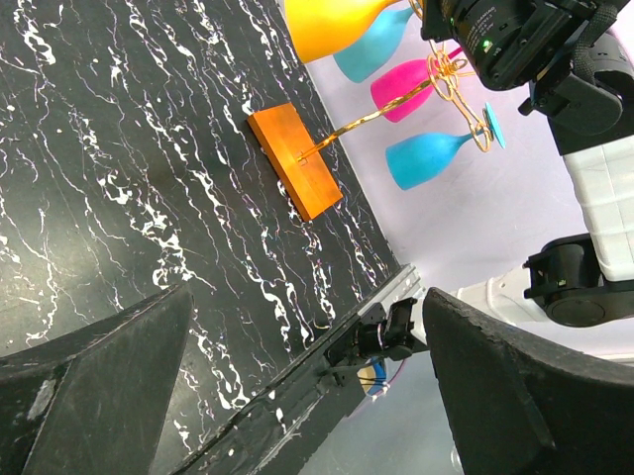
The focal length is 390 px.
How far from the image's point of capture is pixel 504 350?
0.085 m

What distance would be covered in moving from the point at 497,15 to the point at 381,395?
0.638 m

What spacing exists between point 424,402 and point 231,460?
0.482 meters

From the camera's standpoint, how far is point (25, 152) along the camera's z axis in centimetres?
42.1

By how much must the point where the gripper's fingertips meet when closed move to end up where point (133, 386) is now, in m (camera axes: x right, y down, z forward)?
(-0.044, 0.019, -0.049)

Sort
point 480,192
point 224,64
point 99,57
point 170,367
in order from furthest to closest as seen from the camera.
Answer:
point 480,192 → point 224,64 → point 99,57 → point 170,367

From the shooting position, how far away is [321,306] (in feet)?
2.231

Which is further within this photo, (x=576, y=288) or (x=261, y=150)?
(x=261, y=150)

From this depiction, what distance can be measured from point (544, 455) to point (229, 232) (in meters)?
0.543

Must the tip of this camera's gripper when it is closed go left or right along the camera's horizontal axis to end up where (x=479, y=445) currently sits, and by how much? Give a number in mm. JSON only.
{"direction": "right", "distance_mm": 45}

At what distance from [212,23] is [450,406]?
75.8cm

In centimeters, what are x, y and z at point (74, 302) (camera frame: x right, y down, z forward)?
(-25.2, 6.7, 41.3)

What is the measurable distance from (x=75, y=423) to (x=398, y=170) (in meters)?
0.601

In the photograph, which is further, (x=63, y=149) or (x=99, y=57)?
(x=99, y=57)

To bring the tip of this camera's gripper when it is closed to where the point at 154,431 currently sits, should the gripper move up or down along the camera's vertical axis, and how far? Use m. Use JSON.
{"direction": "down", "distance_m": 0.038}

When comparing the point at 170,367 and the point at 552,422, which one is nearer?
the point at 552,422

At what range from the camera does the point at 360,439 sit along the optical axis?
2.147 ft

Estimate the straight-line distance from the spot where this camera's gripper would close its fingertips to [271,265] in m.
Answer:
0.481

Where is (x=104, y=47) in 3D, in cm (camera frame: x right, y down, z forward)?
(-28.2, -26.5, 52.7)

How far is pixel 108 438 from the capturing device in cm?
8.8

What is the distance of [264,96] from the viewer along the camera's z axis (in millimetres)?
735

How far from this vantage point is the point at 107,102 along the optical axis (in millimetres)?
506

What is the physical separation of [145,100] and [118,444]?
0.552 metres

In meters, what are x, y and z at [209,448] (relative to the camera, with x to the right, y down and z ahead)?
(-0.123, 0.255, 0.471)

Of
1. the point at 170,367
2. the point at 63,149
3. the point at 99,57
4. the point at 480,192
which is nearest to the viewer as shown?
the point at 170,367

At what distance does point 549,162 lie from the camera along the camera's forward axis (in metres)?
0.689

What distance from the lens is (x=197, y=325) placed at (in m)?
0.507
